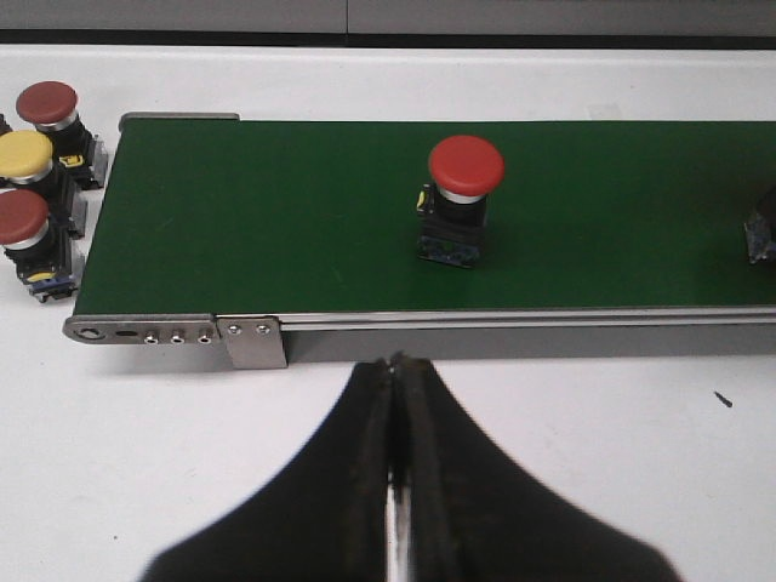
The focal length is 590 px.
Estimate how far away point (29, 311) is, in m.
0.396
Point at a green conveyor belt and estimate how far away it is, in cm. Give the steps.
Position in the image: (230, 217)
Edge pixels: (101, 217), (746, 217)
Apparent size = 746 − 101 = 645 px
Physical size ≈ 39.8 cm
Distance = focal length × physical size / apparent size = 590 × 39.8 / 645 = 36.4 cm
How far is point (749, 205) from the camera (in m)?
0.385
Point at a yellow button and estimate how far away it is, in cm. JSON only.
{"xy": [26, 150], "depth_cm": 37.3}
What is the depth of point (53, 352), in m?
0.381
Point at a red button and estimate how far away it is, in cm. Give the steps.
Position in the image: (464, 163)
Edge pixels: (429, 165), (503, 165)
Apparent size = 503 − 429 = 74 px
Physical size ≈ 3.7 cm
Distance = focal length × physical size / apparent size = 590 × 3.7 / 74 = 29.5 cm
